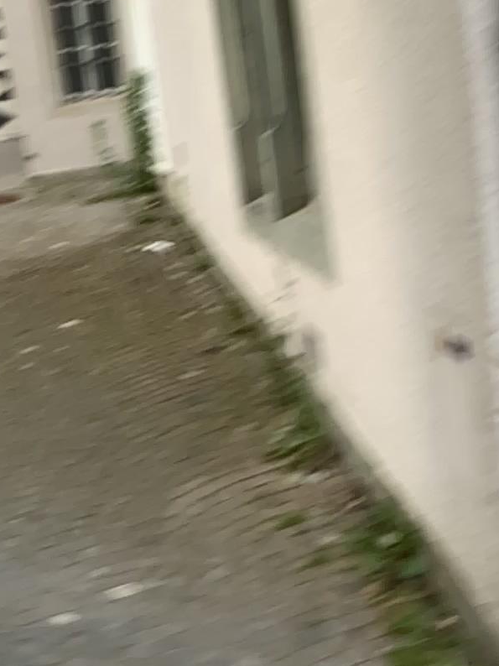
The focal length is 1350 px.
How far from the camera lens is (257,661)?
3199 millimetres

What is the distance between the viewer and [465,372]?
2987mm

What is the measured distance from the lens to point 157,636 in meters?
3.37

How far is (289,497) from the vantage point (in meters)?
4.26

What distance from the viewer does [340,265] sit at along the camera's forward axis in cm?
429

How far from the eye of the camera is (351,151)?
3822 mm

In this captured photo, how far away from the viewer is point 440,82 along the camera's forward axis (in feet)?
9.32

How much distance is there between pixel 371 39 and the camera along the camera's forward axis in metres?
3.35
